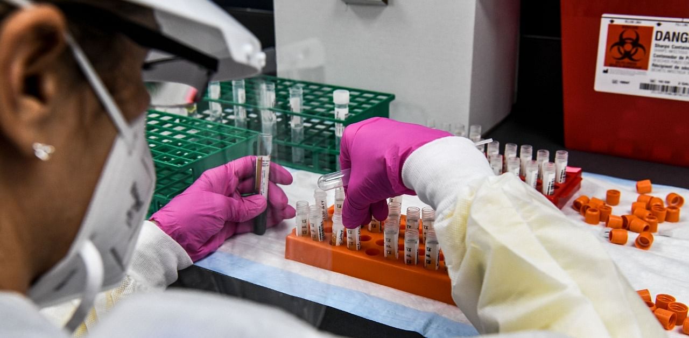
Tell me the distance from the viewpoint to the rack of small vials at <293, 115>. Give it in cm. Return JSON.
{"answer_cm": 110.7}
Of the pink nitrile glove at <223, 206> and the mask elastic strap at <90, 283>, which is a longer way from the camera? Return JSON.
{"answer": "pink nitrile glove"}
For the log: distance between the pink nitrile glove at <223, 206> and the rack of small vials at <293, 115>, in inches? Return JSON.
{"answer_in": 9.1}
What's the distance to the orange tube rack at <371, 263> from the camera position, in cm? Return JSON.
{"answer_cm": 87.6}
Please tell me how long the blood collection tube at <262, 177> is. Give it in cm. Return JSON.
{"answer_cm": 10.3}
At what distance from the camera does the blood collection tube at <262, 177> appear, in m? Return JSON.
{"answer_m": 0.911}
